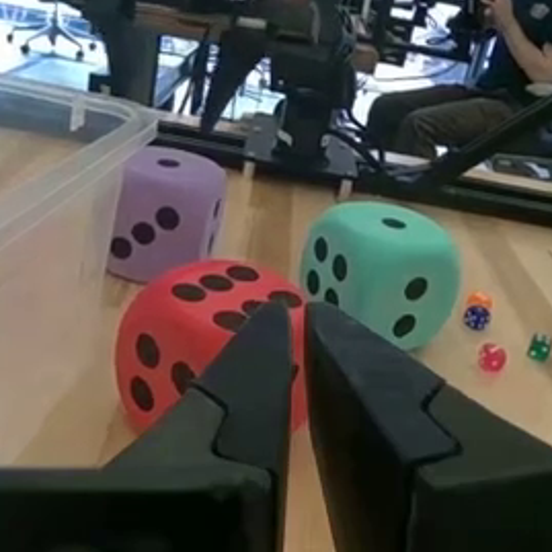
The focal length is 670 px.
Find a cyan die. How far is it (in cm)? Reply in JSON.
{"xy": [382, 263], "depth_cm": 41.3}
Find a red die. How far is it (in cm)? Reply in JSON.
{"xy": [185, 314], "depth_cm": 30.4}
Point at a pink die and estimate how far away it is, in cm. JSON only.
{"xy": [171, 191], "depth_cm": 44.6}
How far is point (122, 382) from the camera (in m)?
0.332
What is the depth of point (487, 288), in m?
0.568
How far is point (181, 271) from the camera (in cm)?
33.5
